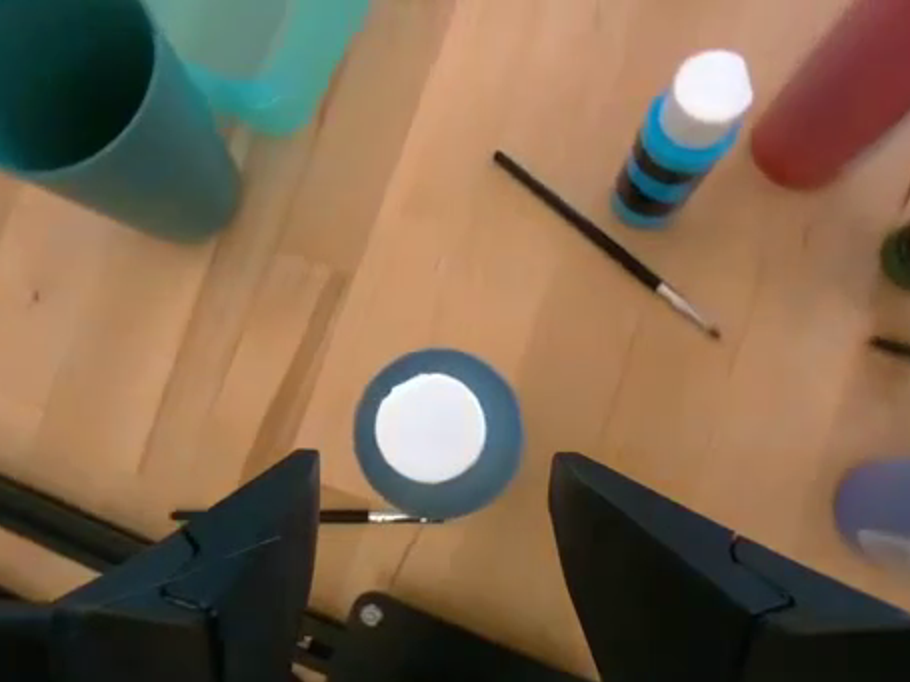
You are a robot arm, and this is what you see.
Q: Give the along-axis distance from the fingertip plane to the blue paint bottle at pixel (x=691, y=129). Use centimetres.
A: approximately 14.8 centimetres
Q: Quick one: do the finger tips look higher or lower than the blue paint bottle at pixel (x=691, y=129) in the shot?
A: lower
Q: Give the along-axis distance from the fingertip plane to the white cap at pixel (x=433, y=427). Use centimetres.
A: approximately 4.8 centimetres
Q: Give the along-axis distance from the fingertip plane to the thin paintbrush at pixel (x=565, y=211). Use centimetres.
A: approximately 23.2 centimetres
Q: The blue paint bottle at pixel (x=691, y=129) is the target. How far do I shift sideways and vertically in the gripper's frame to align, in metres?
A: 0.102 metres to the right; 0.057 metres up
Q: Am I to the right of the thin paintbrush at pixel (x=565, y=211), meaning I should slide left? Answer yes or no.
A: no
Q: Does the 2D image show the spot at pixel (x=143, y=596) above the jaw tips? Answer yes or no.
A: no
